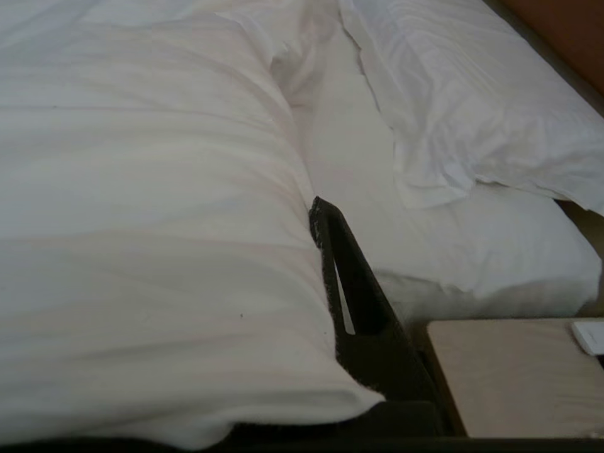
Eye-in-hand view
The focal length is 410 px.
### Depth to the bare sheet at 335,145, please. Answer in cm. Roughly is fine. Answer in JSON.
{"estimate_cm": 61}

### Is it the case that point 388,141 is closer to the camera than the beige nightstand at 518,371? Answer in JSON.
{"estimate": false}

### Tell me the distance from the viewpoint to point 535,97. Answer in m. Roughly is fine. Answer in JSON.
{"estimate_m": 0.68}

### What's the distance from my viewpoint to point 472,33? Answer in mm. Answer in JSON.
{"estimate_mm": 825}

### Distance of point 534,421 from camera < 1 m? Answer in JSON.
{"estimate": true}

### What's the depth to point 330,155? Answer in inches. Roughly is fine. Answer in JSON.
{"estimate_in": 23}

